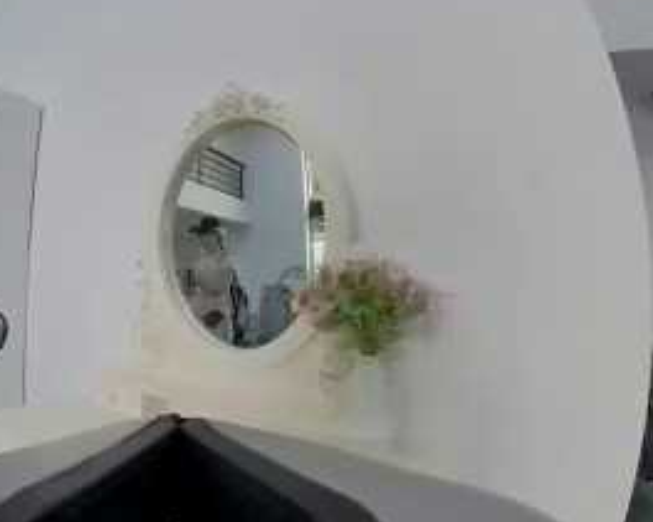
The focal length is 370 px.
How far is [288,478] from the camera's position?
0.251 ft

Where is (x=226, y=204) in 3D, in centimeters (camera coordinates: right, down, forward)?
(-25.1, -14.8, 93.6)

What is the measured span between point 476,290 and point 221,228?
59.9 cm

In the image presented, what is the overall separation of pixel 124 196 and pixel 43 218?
0.477 meters

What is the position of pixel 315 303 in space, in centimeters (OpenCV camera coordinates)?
(-1.8, 7.4, 68.0)

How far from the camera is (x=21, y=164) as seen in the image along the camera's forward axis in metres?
1.131

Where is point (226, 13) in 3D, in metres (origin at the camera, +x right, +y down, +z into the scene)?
(-0.251, -0.742, 0.969)

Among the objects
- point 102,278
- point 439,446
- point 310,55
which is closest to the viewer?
point 439,446

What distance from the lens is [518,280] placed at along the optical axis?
0.751 meters

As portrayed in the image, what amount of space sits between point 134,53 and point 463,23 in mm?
1018

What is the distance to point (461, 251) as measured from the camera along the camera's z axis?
779 millimetres

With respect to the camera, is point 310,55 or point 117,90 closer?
point 310,55

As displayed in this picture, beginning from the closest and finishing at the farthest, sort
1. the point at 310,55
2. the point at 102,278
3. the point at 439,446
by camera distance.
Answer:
the point at 439,446, the point at 310,55, the point at 102,278

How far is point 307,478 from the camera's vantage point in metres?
0.078

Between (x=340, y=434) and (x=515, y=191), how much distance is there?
56.5 cm

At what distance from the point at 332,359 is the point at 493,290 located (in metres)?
0.339

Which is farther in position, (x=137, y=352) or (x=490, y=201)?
(x=137, y=352)

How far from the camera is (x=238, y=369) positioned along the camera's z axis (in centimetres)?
84.3

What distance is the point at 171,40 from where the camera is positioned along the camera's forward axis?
1023 millimetres

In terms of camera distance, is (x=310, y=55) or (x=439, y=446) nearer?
(x=439, y=446)

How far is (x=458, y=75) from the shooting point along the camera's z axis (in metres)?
0.796

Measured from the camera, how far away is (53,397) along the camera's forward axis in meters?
1.064

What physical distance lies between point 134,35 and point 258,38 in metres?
0.533
